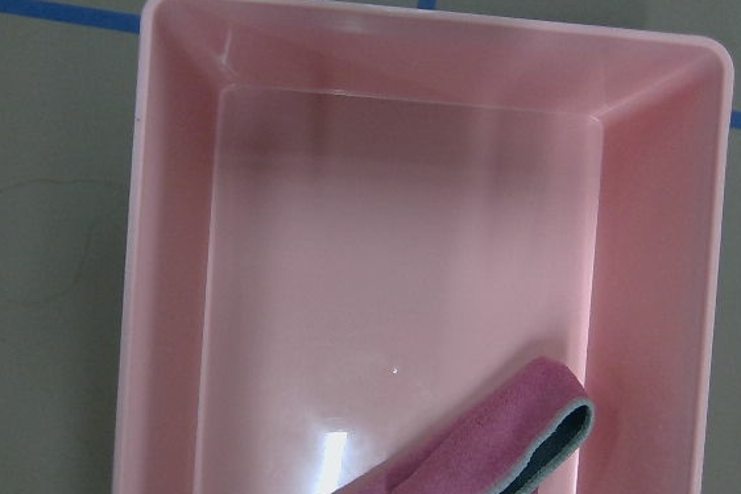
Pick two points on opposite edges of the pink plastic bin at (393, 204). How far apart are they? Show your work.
Actual size ≈ 24.6 cm
Edges: (127, 284), (712, 323)
Size in pixels = √((712 − 127)² + (323 − 284)²) = 586 px
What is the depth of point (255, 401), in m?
0.35
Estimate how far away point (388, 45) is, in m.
0.28
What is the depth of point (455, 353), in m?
0.35
